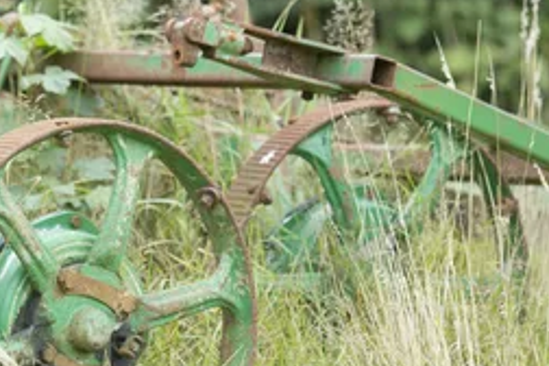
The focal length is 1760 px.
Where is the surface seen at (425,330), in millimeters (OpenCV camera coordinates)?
(391, 380, 4575)

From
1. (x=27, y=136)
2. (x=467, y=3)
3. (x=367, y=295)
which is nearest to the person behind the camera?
(x=27, y=136)

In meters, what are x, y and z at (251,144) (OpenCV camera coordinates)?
(-0.07, -0.12, 5.62)

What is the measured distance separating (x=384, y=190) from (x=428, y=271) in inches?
24.1

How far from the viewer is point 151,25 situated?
23.9 feet

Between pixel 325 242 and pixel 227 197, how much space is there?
507mm

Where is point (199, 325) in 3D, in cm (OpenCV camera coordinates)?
(-20, 38, 473)

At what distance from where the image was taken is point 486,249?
17.5 feet

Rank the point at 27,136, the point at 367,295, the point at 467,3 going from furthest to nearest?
the point at 467,3, the point at 367,295, the point at 27,136

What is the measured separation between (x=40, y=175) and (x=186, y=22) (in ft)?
4.88

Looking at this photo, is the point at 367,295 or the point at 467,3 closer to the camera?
the point at 367,295

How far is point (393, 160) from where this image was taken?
5317 mm

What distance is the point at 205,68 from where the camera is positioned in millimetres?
4962

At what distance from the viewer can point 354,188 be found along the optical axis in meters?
5.13

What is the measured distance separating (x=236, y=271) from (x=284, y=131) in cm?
61

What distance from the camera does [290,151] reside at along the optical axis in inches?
188

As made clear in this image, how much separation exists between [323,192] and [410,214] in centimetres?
35

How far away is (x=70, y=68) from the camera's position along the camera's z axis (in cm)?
529

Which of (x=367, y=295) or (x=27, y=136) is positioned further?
(x=367, y=295)

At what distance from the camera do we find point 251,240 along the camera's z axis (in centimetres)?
518

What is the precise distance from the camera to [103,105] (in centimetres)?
552

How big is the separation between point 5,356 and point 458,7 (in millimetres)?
6002
